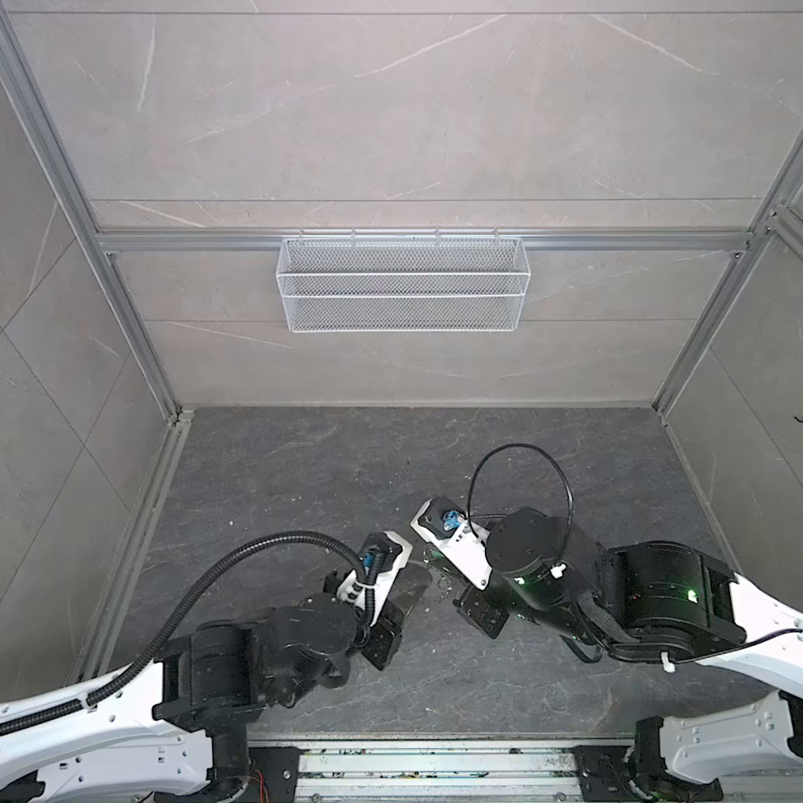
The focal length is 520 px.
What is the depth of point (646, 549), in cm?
40.5
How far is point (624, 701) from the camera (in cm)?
82.1
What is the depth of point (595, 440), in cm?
116.8
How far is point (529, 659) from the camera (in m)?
0.861
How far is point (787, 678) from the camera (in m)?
0.396
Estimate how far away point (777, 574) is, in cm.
92.2
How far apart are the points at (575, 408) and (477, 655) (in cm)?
65.4
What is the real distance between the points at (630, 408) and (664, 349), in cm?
17.0
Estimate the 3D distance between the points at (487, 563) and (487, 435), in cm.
80.0
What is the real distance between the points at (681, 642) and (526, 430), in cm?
85.4
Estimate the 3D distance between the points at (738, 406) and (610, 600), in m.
0.840
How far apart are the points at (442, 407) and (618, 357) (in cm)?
41.0
